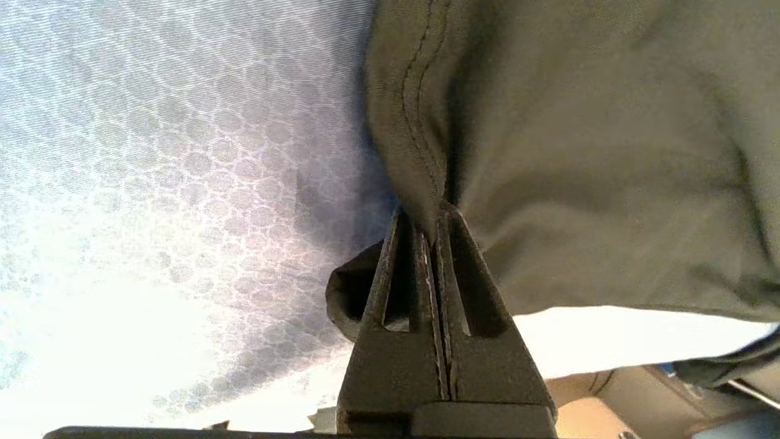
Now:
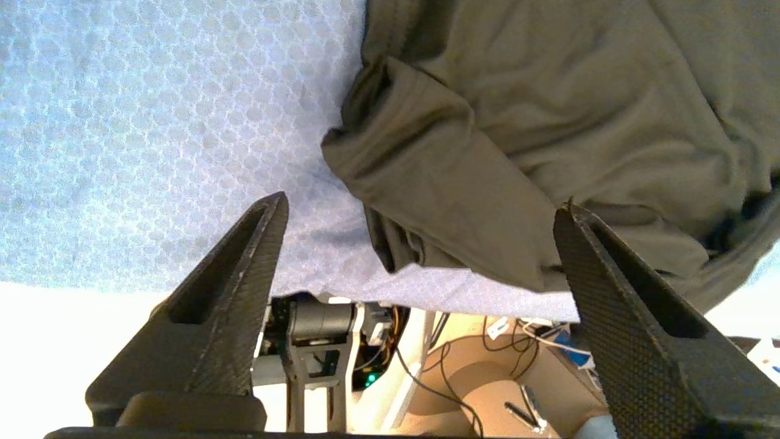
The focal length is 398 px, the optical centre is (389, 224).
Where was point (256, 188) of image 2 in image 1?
[258, 315]
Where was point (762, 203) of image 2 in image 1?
out of view
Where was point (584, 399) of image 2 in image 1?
[682, 413]
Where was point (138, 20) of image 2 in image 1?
[30, 138]
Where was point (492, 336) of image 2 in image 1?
hidden
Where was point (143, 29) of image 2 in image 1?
[42, 149]
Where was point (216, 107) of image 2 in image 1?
[179, 228]
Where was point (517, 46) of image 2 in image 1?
[599, 57]
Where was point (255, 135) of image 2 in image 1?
[243, 251]
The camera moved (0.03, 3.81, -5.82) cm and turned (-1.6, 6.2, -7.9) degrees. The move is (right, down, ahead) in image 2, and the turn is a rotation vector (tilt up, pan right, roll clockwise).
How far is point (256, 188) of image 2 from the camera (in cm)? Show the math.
Match in image 1: (258, 315)
Lens distortion: small
Corrected for the turn = (258, 315) rotated by (1.6, -6.2, 7.9) degrees = (198, 285)
Shift in y = 285 - 188 = 97 px
Pixels from centre = 285 - 224 = 61 px
Depth = (focal length × move down - pixels from centre × move ahead) / shift = (398 × 3.81 - 61 × (-5.82)) / 97 = (1516.38 - (-355.02)) / 97 = 1871.4 / 97 = 19.3 cm
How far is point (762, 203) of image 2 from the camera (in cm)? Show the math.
Match in image 1: out of view, so can't triangulate
Depth ≈ 36.9 cm
